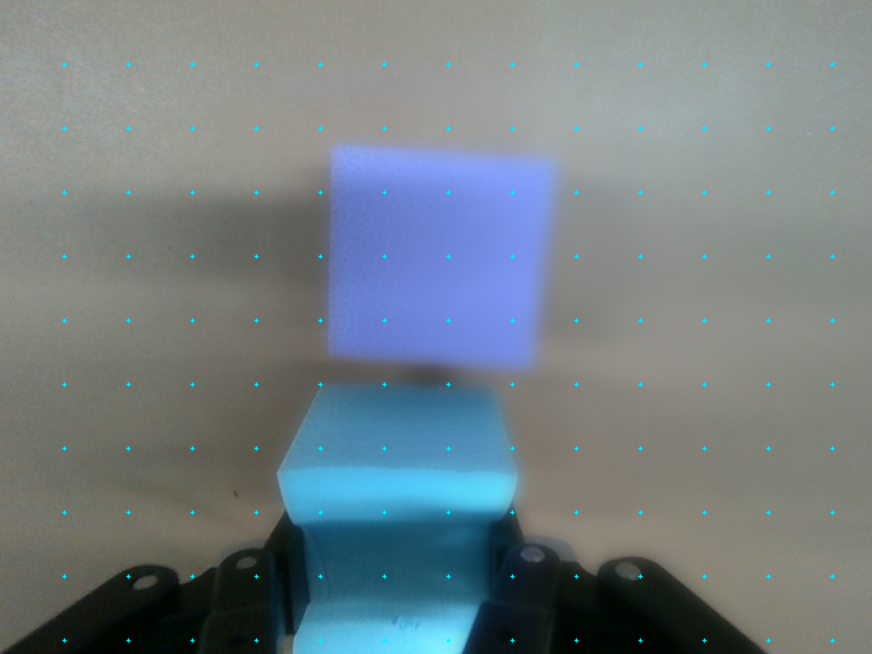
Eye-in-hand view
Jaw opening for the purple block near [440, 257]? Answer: The span of the purple block near [440, 257] from edge to edge is 6cm.
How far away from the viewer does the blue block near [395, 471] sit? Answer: In camera coordinates, the blue block near [395, 471] has a depth of 13cm.
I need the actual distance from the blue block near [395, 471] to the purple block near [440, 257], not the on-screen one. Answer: The direct distance between the blue block near [395, 471] and the purple block near [440, 257] works out to 6cm.
